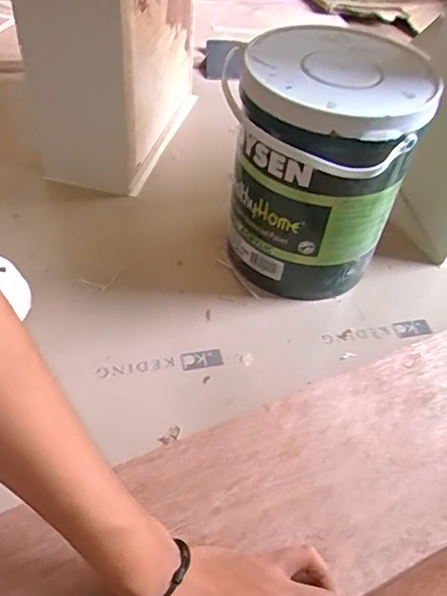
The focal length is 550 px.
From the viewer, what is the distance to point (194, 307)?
0.558 m

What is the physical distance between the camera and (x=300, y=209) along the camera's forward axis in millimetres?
492

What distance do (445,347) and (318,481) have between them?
0.603 feet

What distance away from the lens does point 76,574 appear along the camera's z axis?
0.352 meters

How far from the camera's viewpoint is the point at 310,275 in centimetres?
54.9

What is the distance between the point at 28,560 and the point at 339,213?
35.7cm

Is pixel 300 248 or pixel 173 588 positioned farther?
pixel 300 248

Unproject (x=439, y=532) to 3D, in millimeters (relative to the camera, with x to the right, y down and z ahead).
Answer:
(148, 161, 387)

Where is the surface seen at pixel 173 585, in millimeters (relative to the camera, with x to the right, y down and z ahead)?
(-28, 159, 308)

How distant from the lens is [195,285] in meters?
0.580

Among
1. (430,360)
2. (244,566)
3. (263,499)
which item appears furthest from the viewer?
(430,360)

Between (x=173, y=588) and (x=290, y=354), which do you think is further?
(x=290, y=354)

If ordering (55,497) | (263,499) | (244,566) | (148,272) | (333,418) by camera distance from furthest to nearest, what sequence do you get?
(148,272)
(333,418)
(263,499)
(244,566)
(55,497)

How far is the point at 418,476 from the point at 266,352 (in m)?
0.173

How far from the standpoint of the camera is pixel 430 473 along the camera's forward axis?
1.367 ft

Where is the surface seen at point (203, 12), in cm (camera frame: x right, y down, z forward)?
(-3.7, -53.9, 102.4)

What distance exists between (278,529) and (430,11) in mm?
948

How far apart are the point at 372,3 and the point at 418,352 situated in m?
0.831

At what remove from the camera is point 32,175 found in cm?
69.9

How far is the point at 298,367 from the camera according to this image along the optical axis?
0.519 m

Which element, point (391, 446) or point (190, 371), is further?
point (190, 371)

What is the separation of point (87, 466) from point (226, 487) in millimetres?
137

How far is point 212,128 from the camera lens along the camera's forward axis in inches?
30.96
